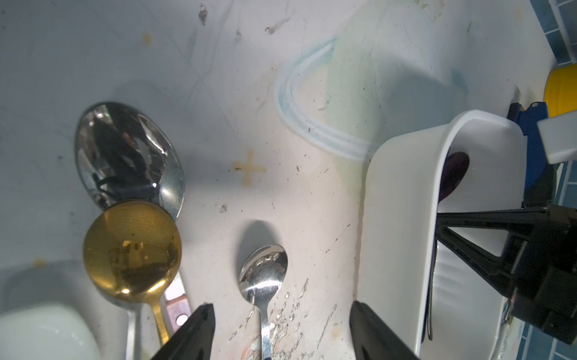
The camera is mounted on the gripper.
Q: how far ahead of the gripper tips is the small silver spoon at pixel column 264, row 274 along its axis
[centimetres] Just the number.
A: 2.8
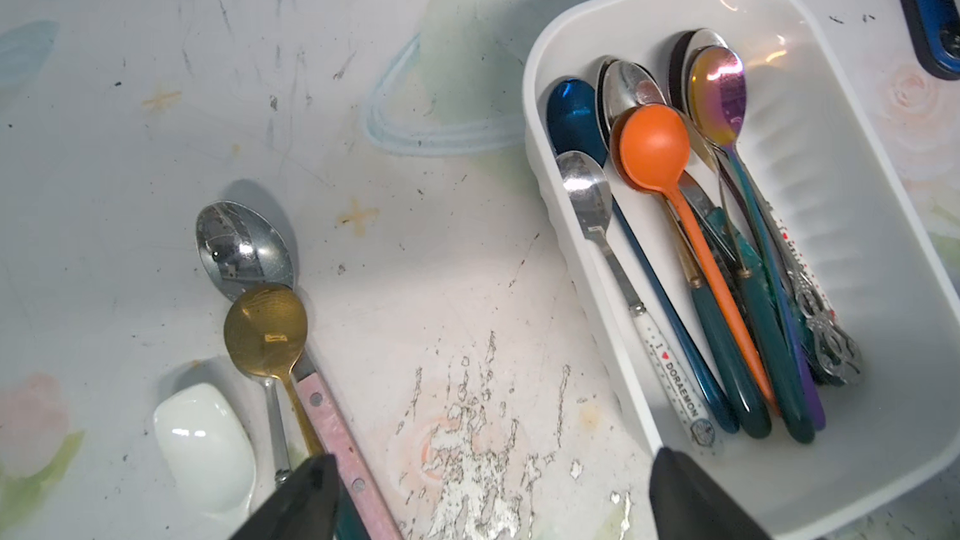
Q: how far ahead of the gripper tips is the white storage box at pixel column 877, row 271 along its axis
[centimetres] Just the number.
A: 12.7
